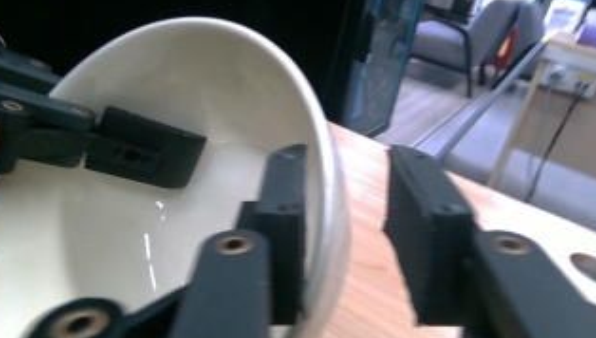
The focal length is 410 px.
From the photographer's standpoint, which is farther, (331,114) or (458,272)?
(331,114)

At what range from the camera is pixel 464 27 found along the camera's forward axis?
3.213 meters

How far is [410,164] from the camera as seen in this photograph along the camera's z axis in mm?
93

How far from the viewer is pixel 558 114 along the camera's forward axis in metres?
1.410

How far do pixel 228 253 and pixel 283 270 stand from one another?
0.012 m

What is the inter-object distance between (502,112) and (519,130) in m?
1.463

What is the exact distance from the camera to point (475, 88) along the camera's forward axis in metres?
3.469

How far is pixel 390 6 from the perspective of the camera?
1.678m

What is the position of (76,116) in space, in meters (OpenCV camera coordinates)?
(-0.075, -0.018, 0.142)

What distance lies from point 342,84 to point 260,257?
1545 millimetres

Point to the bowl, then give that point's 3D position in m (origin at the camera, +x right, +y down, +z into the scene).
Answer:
(84,221), at (-0.081, 0.020, 0.160)

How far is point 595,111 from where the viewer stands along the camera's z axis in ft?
4.393

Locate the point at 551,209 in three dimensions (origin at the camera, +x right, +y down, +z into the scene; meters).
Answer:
(1.154, 0.186, 1.832)

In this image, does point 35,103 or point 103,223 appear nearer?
point 35,103

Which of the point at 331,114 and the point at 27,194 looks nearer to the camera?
the point at 27,194

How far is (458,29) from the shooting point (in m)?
3.153

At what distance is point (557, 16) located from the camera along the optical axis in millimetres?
3513

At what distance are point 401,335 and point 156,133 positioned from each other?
9.93 inches
